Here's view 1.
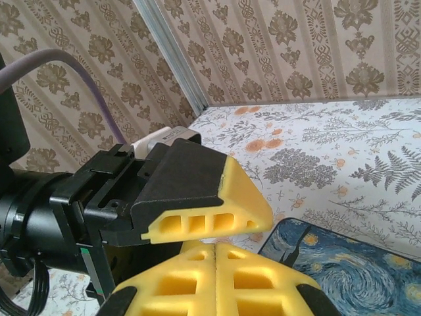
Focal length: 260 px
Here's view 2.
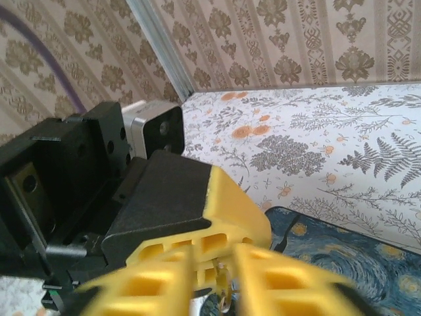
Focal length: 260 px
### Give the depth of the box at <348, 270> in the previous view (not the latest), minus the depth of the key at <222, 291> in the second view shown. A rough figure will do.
4 inches

